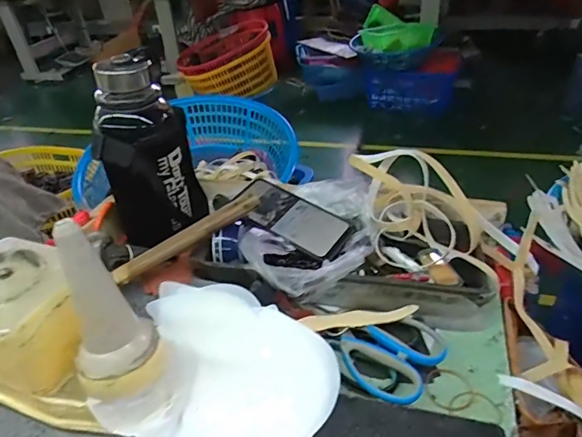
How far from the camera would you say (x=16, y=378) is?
37.5cm

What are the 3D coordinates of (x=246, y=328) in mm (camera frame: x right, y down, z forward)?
(-46, 114, 454)

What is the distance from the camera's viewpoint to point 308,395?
0.40 metres

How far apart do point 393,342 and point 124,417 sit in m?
0.27

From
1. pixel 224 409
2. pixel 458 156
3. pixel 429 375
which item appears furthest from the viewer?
pixel 458 156

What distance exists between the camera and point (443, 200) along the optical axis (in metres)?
0.54

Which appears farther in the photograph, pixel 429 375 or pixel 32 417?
pixel 429 375

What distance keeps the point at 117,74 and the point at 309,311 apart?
0.35 metres

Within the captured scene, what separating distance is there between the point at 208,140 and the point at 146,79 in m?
0.74

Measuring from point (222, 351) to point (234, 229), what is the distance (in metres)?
0.17

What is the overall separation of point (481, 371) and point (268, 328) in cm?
22.6

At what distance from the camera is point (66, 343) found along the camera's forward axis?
0.38 m

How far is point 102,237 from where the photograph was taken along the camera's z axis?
1.856 feet

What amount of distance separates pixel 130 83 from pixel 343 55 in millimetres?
2233

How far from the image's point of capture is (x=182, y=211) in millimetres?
606

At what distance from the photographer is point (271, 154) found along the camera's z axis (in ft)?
3.77

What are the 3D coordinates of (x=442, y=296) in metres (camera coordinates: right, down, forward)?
(0.166, 0.086, 0.478)

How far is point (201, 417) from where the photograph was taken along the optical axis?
0.39m

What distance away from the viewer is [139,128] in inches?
20.81

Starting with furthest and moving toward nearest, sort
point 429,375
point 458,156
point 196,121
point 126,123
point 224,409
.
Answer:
point 458,156
point 196,121
point 126,123
point 429,375
point 224,409

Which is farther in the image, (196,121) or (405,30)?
(405,30)

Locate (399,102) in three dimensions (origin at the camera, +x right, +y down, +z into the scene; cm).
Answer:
(61.5, -66.2, 247.8)

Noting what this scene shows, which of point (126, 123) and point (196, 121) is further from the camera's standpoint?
point (196, 121)
